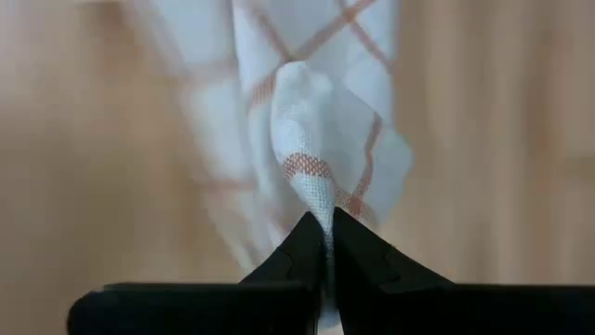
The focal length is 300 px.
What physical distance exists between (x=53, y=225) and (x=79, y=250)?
2.4 centimetres

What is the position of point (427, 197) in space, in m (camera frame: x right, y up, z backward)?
(0.093, -0.020, -0.218)

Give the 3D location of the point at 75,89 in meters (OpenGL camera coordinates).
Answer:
(-0.150, 0.054, -0.199)

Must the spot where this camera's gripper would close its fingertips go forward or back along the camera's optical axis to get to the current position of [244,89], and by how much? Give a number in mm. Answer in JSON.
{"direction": "forward", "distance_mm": 82}

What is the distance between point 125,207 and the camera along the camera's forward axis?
20.5 cm

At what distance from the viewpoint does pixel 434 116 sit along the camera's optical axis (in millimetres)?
216

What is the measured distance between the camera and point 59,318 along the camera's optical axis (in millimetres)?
205

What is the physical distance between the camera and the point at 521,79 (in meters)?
0.218

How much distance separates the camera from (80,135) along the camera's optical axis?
7.89 inches

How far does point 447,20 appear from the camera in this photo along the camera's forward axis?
0.699 feet

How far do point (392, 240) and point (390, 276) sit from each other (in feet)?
0.552

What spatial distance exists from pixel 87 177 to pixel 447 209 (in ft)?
0.833

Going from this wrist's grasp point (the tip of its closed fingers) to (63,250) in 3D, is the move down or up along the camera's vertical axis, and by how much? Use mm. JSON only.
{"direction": "down", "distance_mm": 36}

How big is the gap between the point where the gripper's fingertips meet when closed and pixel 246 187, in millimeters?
98

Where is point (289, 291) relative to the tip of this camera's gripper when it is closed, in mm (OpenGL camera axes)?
(-11, 5, 75)

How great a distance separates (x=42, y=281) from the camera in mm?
203

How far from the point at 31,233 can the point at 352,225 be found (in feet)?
0.750

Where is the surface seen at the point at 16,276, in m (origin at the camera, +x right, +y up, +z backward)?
(-0.192, -0.072, -0.202)

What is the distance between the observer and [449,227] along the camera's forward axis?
0.724 ft

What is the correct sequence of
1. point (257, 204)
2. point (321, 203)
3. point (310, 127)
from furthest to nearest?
point (257, 204) > point (310, 127) > point (321, 203)

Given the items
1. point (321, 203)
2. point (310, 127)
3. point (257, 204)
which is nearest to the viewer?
point (321, 203)

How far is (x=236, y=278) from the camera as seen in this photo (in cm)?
21.1

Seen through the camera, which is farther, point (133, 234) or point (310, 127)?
point (133, 234)

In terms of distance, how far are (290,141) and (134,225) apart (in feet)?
0.486

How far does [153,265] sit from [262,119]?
12.7 centimetres

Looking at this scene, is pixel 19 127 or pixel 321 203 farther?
pixel 19 127

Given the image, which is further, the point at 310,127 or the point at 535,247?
the point at 535,247
